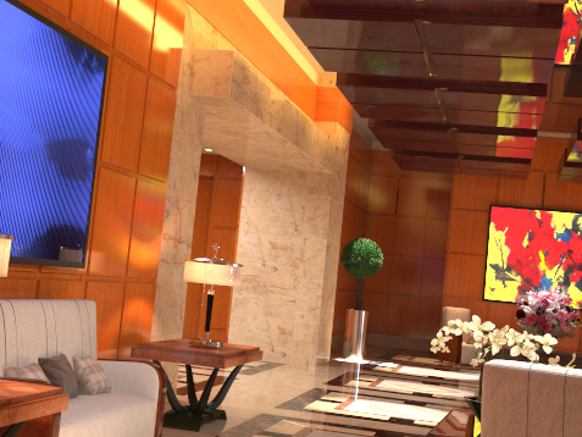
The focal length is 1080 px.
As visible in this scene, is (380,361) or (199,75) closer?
(199,75)

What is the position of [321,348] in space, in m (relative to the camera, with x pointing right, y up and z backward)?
(0.44, -1.88, -15.87)

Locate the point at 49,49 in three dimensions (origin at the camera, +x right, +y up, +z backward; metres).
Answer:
(-1.44, 1.01, -6.35)

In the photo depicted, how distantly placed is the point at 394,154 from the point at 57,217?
10.9m

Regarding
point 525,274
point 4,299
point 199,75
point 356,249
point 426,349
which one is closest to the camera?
point 4,299

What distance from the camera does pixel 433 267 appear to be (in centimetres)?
2206

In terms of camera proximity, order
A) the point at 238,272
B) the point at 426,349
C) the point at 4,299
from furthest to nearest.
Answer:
the point at 426,349 → the point at 238,272 → the point at 4,299

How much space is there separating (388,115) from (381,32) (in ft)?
14.3

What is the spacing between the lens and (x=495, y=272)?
1962cm

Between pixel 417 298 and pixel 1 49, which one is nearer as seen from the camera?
pixel 1 49

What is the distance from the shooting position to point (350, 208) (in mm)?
19969

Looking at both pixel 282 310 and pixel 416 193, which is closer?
pixel 282 310

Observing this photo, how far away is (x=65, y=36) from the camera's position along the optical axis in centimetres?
655

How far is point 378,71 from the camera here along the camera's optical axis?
10.5 m

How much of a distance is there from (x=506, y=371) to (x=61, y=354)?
111 inches

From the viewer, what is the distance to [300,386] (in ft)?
40.4

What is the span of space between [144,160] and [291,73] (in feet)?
18.5

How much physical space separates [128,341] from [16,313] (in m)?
2.68

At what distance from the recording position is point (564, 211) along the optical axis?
1947 centimetres

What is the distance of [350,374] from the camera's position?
14684mm

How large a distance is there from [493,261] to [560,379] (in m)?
15.5

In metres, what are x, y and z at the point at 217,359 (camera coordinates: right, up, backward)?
(-0.53, -1.02, -7.89)

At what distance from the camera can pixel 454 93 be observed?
11.3 m
